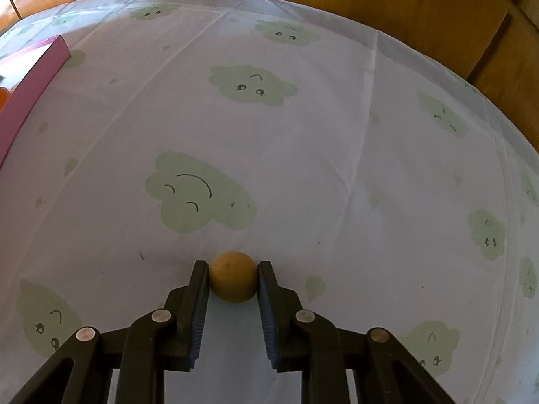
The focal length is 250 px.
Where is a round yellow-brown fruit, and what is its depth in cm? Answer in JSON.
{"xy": [232, 276], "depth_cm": 10.6}
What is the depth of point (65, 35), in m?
0.231
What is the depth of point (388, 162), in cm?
14.5
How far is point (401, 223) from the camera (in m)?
0.129
